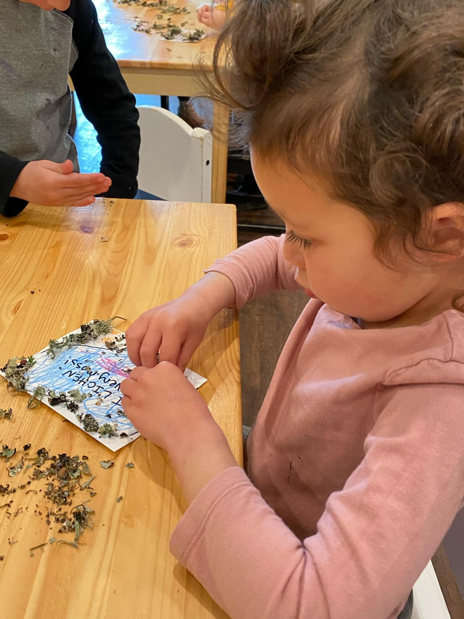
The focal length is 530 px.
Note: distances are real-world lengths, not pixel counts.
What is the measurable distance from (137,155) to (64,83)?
0.25 m

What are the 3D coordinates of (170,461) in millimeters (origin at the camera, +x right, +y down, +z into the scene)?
(-62, 153, 521)

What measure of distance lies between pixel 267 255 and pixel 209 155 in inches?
26.6

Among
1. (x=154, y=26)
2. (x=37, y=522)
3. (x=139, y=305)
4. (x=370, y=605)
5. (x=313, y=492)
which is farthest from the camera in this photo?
(x=154, y=26)

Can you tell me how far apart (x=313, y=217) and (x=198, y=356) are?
27 cm

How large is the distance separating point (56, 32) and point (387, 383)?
99 cm

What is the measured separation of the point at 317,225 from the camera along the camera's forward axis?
18.8 inches

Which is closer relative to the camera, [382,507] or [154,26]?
[382,507]

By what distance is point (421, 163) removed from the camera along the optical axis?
0.39 metres

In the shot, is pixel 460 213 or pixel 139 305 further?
pixel 139 305

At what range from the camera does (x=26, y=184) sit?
896 mm

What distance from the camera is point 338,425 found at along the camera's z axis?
567 millimetres

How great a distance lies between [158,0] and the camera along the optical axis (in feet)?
7.47

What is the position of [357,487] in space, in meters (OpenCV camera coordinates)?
(0.10, 0.15, 0.42)

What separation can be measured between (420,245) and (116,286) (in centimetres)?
46

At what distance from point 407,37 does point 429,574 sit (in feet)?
2.54

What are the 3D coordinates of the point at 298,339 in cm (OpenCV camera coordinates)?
(9, 4, 68)

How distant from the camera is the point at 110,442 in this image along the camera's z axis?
0.54 m

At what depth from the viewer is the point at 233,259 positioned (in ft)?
2.57

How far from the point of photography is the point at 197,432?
510 mm

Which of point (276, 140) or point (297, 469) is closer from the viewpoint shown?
point (276, 140)

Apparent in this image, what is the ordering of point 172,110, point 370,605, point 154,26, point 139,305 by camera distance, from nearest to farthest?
point 370,605
point 139,305
point 154,26
point 172,110

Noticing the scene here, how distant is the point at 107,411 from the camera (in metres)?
0.58
